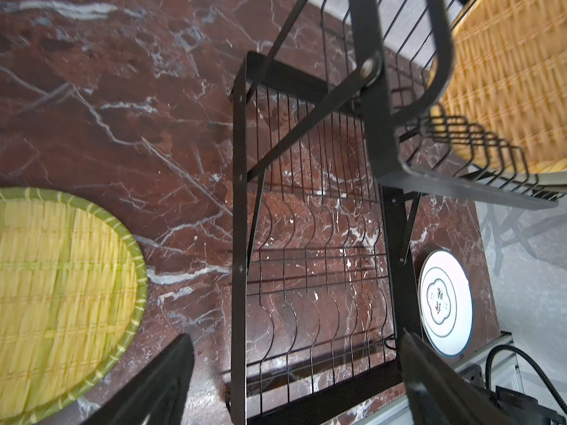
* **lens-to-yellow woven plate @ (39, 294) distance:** 227 millimetres
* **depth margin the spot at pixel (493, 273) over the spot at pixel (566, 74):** 502 millimetres
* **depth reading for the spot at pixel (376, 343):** 403 millimetres
